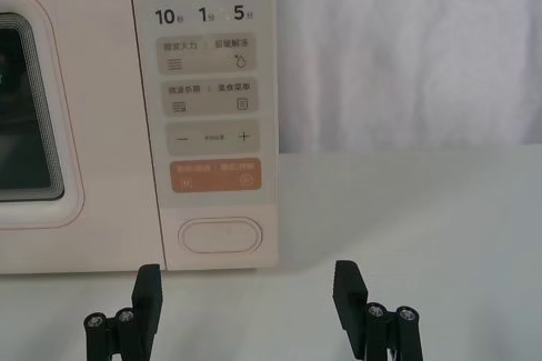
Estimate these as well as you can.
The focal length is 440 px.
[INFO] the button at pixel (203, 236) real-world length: 5.7cm
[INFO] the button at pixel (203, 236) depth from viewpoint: 30.1cm
